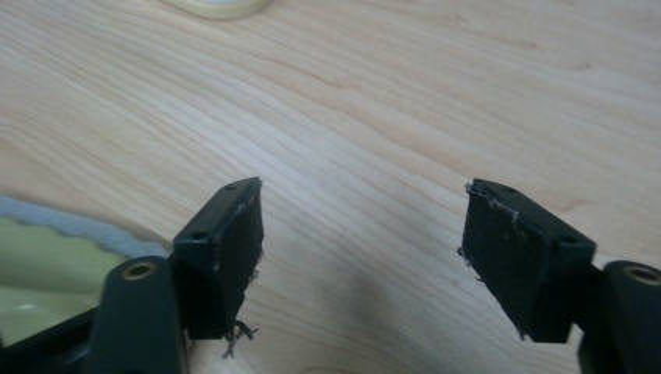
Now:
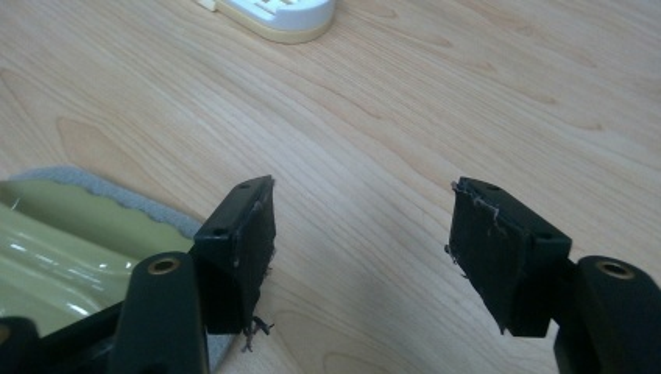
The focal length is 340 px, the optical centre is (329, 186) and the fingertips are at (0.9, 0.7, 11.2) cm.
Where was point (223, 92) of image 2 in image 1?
[157, 81]
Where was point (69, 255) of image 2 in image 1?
out of view
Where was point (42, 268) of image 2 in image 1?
out of view
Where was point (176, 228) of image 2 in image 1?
[95, 241]
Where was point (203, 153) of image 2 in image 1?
[136, 151]
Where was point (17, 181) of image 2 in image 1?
out of view
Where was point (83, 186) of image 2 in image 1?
out of view
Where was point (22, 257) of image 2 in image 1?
out of view
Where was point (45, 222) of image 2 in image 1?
out of view
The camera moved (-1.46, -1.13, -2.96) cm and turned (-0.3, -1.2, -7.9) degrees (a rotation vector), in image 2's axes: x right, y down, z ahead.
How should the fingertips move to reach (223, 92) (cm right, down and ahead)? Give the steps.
Match in image 1: (157, 81)
Lens distortion: small
With the camera's turn undone = (157, 81) rotated by (0.3, 1.2, 7.9) degrees = (182, 58)
Disparity in x = 182 - 223 = -41 px
Pixels from centre = 182 - 329 = -147 px
Depth = (focal length · move right - pixels from centre · move ahead) / disparity = (340 · (-1.46) - (-147) · (-2.96)) / (-41) = (-496.4 - 435.12) / (-41) = -931.52 / (-41) = 22.7 cm
Right of the camera = (x - centre x) · depth / focal length = (223 - 329) · 22.7 / 340 = -7.1 cm
Down from the camera = (y - centre y) · depth / focal length = (92 - 186) · 22.7 / 340 = -6.3 cm
Offset = (right, down, depth) - fingertips = (-7.1, -6.3, 22.7) - (0.9, 0.7, 11.2) = (-8.0, -7.0, 11.5) cm
If I closed now, would that point be between the fingertips? no
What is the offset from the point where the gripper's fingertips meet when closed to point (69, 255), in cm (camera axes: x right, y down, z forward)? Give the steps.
Match in image 1: out of view, so can't triangulate
Depth ≈ 13.5 cm
Right of the camera = (x - centre x) · depth / focal length = (69 - 329) · 13.5 / 340 = -10.3 cm
Down from the camera = (y - centre y) · depth / focal length = (255 - 186) · 13.5 / 340 = 2.7 cm
Offset = (right, down, depth) - fingertips = (-10.3, 2.7, 13.5) - (0.9, 0.7, 11.2) = (-11.2, 2.0, 2.3) cm
If I closed now, would that point be between the fingertips? no
